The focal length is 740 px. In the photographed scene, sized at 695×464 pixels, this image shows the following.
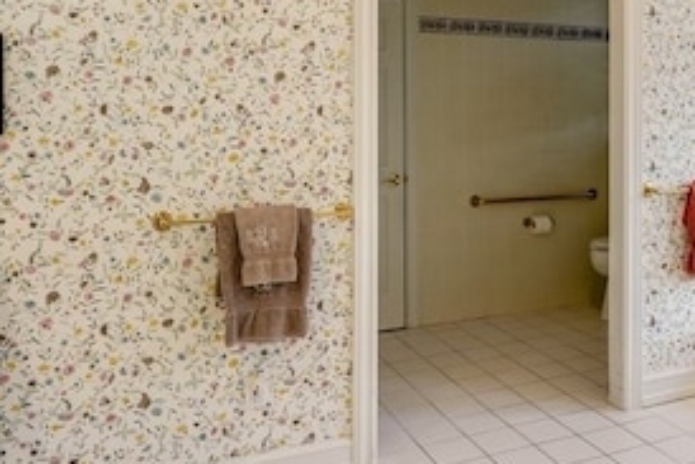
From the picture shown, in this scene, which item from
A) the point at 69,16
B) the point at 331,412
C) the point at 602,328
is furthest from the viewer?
the point at 602,328

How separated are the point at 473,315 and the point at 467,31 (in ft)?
5.71

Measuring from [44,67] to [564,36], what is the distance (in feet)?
10.6

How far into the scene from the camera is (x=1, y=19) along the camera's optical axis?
2298 mm

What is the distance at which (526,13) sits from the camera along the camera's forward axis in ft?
14.5

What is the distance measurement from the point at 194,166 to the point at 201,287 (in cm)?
39

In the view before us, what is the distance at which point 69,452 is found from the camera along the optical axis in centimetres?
255

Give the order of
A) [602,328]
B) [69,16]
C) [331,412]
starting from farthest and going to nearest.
[602,328] > [331,412] > [69,16]

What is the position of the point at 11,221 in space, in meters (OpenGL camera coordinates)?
(-0.94, 0.05, -2.40)

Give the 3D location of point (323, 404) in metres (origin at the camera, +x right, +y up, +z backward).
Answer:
(-0.05, -0.58, -2.75)

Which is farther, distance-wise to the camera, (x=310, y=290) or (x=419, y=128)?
(x=419, y=128)

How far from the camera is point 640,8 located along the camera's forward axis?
112 inches

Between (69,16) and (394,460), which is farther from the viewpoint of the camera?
(394,460)

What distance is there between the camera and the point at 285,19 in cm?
248

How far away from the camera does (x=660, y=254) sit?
3068 mm

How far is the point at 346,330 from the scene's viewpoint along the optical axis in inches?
108

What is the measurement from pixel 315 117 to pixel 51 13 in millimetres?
832

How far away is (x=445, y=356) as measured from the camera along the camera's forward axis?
397 cm

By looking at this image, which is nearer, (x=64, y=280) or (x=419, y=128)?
(x=64, y=280)

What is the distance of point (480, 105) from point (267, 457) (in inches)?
99.1

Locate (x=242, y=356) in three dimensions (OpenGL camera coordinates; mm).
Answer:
(-316, -390, -2644)

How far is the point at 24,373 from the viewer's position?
248 centimetres

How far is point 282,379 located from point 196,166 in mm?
777
